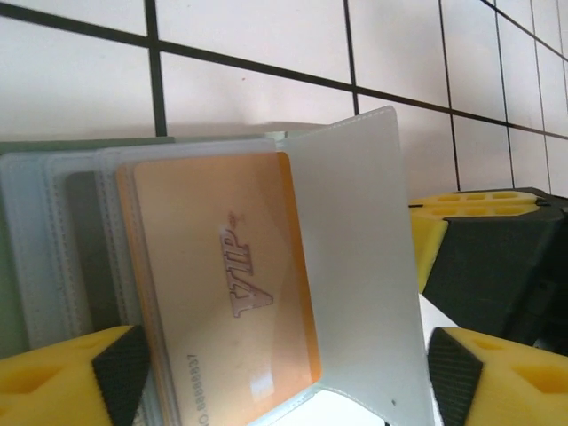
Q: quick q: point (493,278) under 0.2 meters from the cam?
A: Yes.
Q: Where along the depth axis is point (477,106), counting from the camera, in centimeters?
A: 26.3 centimeters.
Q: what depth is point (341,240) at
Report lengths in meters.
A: 0.120 meters.
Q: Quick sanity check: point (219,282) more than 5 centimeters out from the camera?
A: Yes.
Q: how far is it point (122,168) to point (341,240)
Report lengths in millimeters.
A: 72 millimeters.
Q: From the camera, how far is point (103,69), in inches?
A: 4.1 inches.
